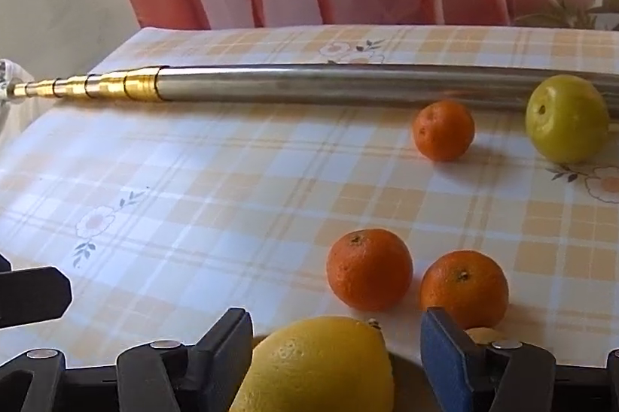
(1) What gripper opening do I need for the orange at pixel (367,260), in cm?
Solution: About 3.8cm
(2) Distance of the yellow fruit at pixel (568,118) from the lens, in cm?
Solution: About 27.4cm
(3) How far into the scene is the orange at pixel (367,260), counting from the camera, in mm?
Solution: About 240mm
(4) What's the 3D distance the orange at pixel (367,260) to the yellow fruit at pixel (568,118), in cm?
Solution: About 13.1cm
